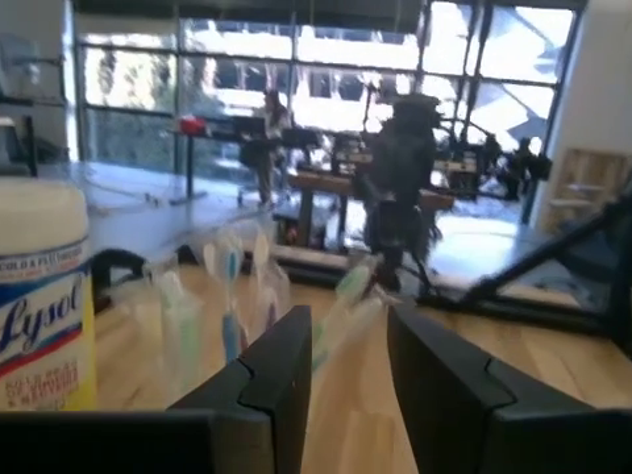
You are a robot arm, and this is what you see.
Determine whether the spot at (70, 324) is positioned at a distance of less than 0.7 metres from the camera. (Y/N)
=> Y
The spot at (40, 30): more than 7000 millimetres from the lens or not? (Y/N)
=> N
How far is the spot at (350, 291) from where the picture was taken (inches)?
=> Around 13.2 inches.
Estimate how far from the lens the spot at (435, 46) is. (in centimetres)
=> Around 408.5 centimetres.
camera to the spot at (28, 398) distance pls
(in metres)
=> Somewhere near 0.299 metres.
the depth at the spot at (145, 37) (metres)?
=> Roughly 4.698 metres.
